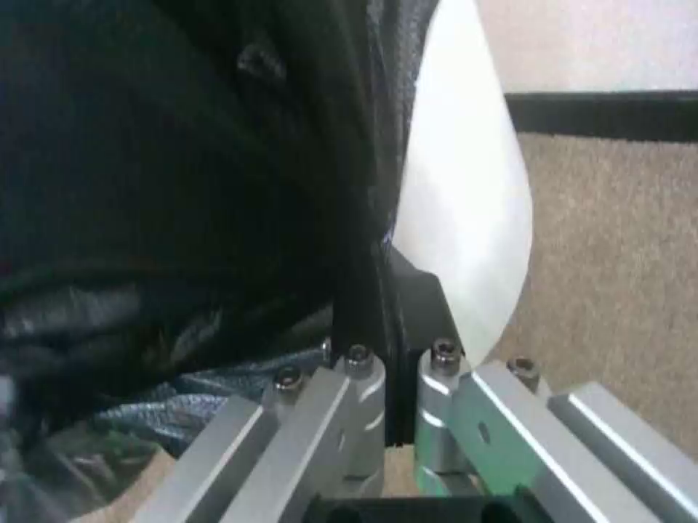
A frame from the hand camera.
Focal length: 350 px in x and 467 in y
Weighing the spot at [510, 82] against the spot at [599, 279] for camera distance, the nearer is the spot at [599, 279].
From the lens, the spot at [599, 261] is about 43 centimetres away.
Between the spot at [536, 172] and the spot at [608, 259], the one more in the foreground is the spot at [608, 259].
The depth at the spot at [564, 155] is 51 centimetres.
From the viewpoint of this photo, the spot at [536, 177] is 52 centimetres away.
